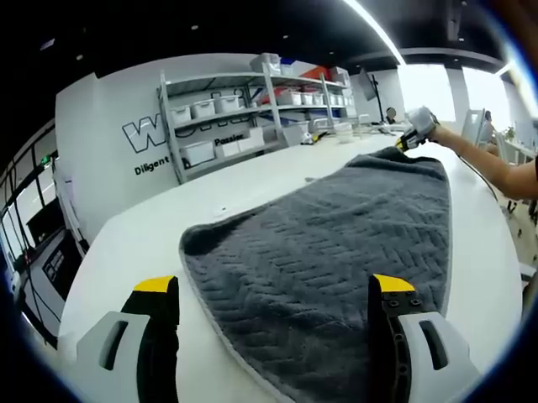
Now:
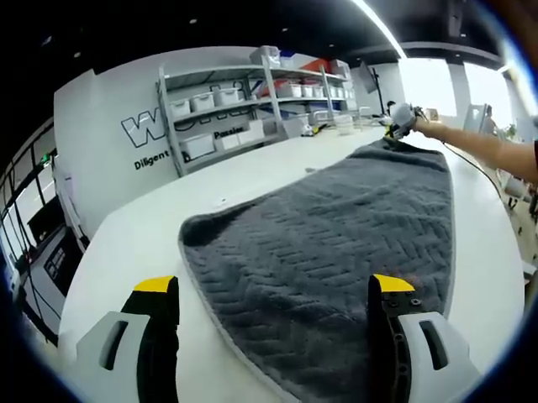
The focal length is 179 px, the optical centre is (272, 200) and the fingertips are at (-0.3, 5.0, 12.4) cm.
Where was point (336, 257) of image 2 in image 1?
[334, 266]
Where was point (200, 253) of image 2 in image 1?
[201, 262]
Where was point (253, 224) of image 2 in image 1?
[253, 234]
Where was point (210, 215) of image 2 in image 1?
[210, 225]
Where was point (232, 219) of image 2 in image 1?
[232, 229]
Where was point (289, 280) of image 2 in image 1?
[288, 289]
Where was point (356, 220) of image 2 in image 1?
[355, 230]
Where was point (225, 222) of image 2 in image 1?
[226, 232]
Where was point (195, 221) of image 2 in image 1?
[196, 230]
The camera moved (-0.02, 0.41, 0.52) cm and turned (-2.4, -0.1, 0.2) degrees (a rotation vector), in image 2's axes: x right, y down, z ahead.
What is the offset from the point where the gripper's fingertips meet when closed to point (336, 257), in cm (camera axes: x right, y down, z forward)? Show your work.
Match in image 1: (334, 266)
Lens distortion: small
Without the rotation = (334, 266) rotated by (2.4, 0.1, -0.2) degrees = (334, 257)
Shift in x = 334 − 336 = -2 px, too small to triangulate
Estimated depth ≈ 17.5 cm
Right of the camera ≈ 6.9 cm
Down from the camera ≈ 6.1 cm
From the fingertips = (right, down, depth) − fingertips = (6.9, 6.1, 17.5) − (-0.3, 5.0, 12.4) = (7.2, 1.1, 5.1) cm
If I closed now, would that point be between the fingertips? no
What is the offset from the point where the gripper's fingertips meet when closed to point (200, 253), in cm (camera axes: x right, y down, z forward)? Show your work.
Match in image 1: (201, 262)
Lens distortion: small
Without the rotation = (201, 262) rotated by (2.4, 0.1, -0.2) degrees = (203, 254)
Shift in x = 203 − 200 = 3 px, too small to triangulate
Estimated depth ≈ 22.5 cm
Right of the camera ≈ -9.9 cm
Down from the camera ≈ 7.3 cm
From the fingertips = (right, down, depth) − fingertips = (-9.9, 7.3, 22.5) − (-0.3, 5.0, 12.4) = (-9.6, 2.3, 10.1) cm
If I closed now, would that point be between the fingertips? no
